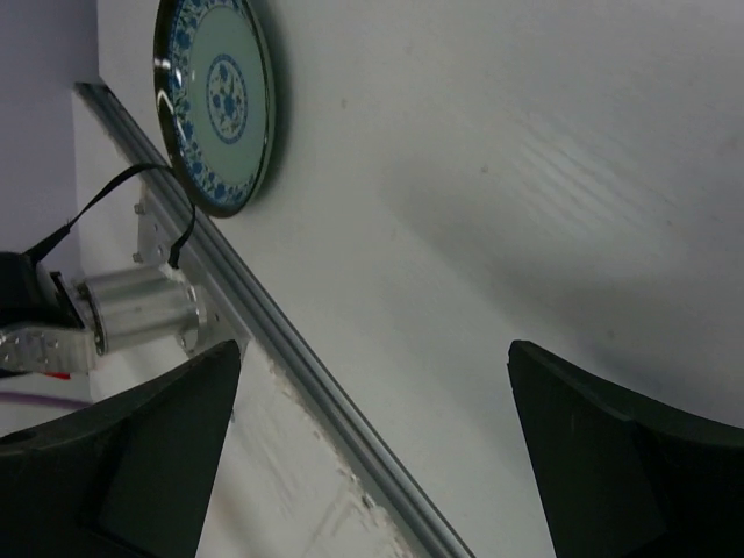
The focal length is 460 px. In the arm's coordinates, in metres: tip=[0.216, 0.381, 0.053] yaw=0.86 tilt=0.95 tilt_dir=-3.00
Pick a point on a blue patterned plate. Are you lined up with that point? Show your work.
Blue patterned plate: pixel (214, 99)
Going straight down, the gripper lands at: (481, 308)
Error right in the image: about -0.201 m
Error up in the image: about 0.097 m
Image right, in the arm's axes = (cos(yaw), sin(yaw)) = (cos(0.86), sin(0.86)) = (0.652, 0.758)
Image up, in the arm's axes = (-sin(yaw), cos(yaw)) = (-0.758, 0.652)
Move = error right * image right + error up * image up = -0.201 * (0.652, 0.758) + 0.097 * (-0.758, 0.652) = (-0.205, -0.089) m
New position = tip + move = (0.216, 0.381) + (-0.205, -0.089) = (0.011, 0.292) m
Length of the move = sqrt((-0.205)^2 + (-0.089)^2) = 0.223 m
Lined up (within 0.02 m)? 0.223 >= 0.02, so no
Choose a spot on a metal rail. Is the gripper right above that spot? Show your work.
Metal rail: pixel (291, 360)
Going straight down, the gripper lands at: (481, 308)
Error right in the image: about -0.147 m
Error up in the image: about -0.074 m
Image right, in the arm's axes = (cos(yaw), sin(yaw)) = (cos(0.86), sin(0.86)) = (0.652, 0.758)
Image up, in the arm's axes = (-sin(yaw), cos(yaw)) = (-0.758, 0.652)
Move = error right * image right + error up * image up = -0.147 * (0.652, 0.758) + (-0.074) * (-0.758, 0.652) = (-0.040, -0.160) m
New position = tip + move = (0.216, 0.381) + (-0.040, -0.160) = (0.176, 0.221) m
Length of the move = sqrt((-0.040)^2 + (-0.160)^2) = 0.165 m
Lined up (within 0.02 m)? 0.165 >= 0.02, so no
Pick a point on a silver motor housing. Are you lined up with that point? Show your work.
Silver motor housing: pixel (141, 308)
Going straight down, the gripper lands at: (481, 308)
Error right in the image: about -0.264 m
Error up in the image: about -0.050 m
Image right, in the arm's axes = (cos(yaw), sin(yaw)) = (cos(0.86), sin(0.86)) = (0.652, 0.758)
Image up, in the arm's axes = (-sin(yaw), cos(yaw)) = (-0.758, 0.652)
Move = error right * image right + error up * image up = -0.264 * (0.652, 0.758) + (-0.050) * (-0.758, 0.652) = (-0.134, -0.233) m
New position = tip + move = (0.216, 0.381) + (-0.134, -0.233) = (0.082, 0.148) m
Length of the move = sqrt((-0.134)^2 + (-0.233)^2) = 0.269 m
Lined up (within 0.02 m)? 0.269 >= 0.02, so no
